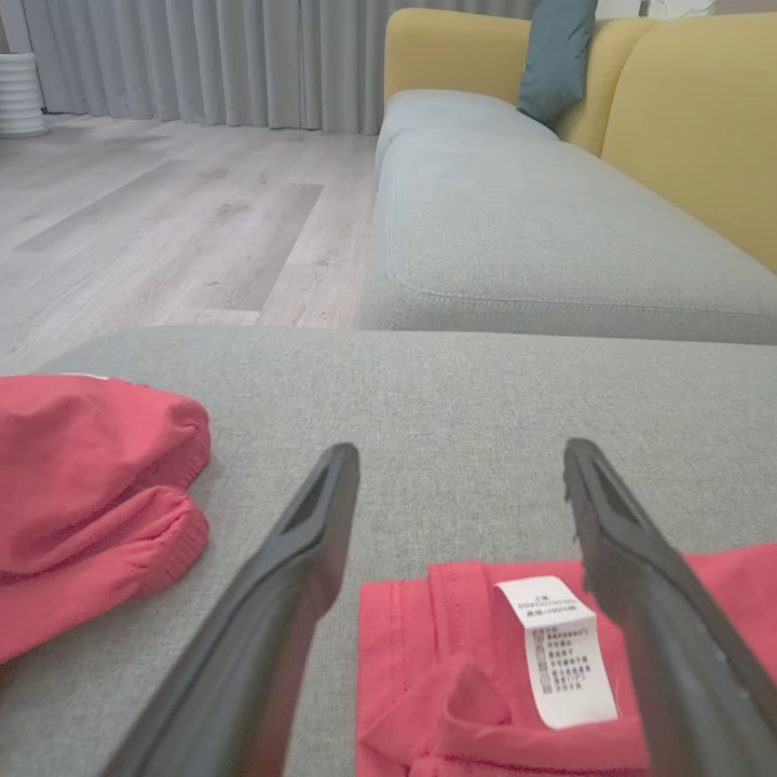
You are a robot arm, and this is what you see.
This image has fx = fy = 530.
In this image, the depth of the white care label is roughly 16.8 cm.
Physically, the white care label is about 5.0 cm in length.
From the image, the width of the white care label is estimated at 2.5 cm.
